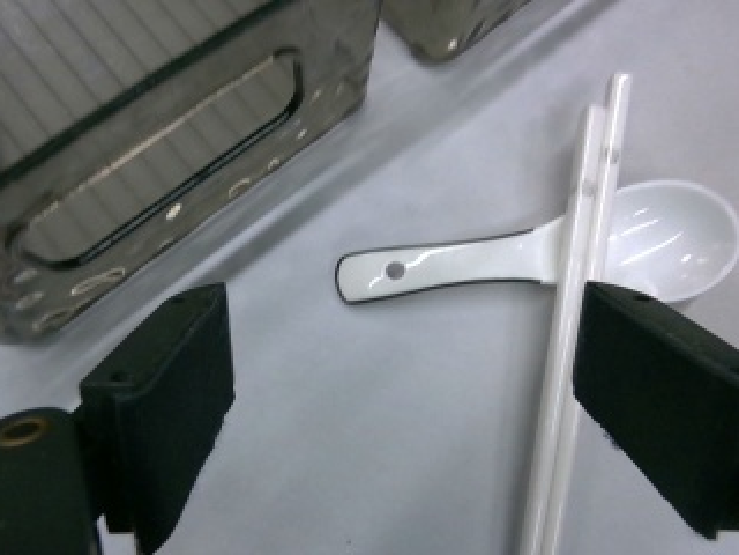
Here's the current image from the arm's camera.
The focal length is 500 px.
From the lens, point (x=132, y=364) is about 69 mm away.
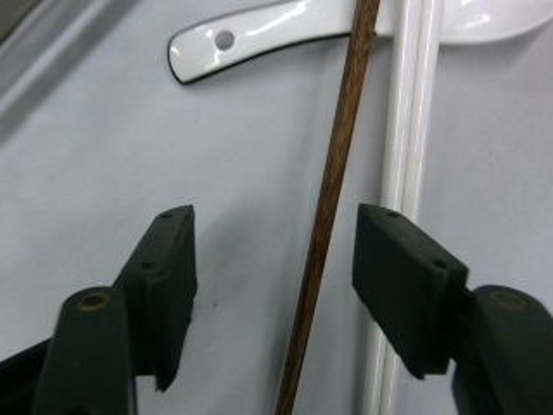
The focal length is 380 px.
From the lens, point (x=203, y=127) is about 128 mm away.
